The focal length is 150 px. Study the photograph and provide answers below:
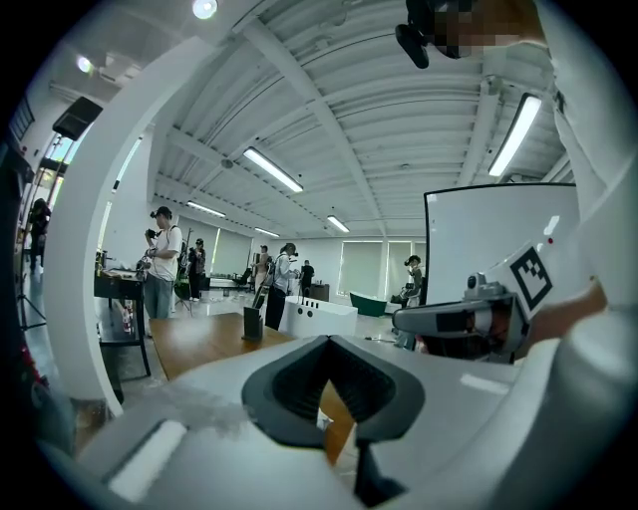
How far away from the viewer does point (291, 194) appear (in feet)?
10.833

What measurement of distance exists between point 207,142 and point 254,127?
36.94 inches

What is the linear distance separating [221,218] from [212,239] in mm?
780

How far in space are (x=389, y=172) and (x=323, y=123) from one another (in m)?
1.419

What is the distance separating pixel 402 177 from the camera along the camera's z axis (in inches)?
87.80

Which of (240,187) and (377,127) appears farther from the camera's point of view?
(240,187)

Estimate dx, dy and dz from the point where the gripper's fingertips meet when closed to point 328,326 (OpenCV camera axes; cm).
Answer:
(9.0, 98.9, 204.5)

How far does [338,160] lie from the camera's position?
2141 millimetres

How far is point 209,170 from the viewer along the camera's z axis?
2.469 meters

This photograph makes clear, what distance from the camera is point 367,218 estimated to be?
401.6 cm

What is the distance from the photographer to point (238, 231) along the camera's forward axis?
472.0 cm

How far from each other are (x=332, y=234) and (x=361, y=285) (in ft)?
5.999

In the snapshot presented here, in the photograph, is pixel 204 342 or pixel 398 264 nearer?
pixel 204 342

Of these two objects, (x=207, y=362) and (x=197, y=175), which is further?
(x=197, y=175)

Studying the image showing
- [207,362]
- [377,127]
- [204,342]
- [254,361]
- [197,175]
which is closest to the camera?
[254,361]

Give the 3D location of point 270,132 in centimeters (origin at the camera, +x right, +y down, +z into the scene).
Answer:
(-70.5, -171.8, 166.3)

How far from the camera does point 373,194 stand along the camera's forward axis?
9.533 feet

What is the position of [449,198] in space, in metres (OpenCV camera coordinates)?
(0.797, -0.370, 0.743)

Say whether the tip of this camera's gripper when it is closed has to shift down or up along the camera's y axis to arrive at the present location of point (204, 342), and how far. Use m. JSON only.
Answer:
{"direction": "down", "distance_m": 0.314}

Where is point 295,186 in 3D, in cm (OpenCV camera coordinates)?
(-44.7, -120.1, 239.1)

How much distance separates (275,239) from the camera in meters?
5.088

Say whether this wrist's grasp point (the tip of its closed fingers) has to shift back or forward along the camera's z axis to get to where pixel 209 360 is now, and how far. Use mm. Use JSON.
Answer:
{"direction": "forward", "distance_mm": 289}

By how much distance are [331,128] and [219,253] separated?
476.4 centimetres

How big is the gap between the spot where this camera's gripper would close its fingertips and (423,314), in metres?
0.105

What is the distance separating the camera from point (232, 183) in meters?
2.944

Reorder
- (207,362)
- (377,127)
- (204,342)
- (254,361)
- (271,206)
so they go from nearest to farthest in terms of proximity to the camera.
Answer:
1. (254,361)
2. (207,362)
3. (204,342)
4. (377,127)
5. (271,206)

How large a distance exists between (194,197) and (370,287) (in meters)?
5.854
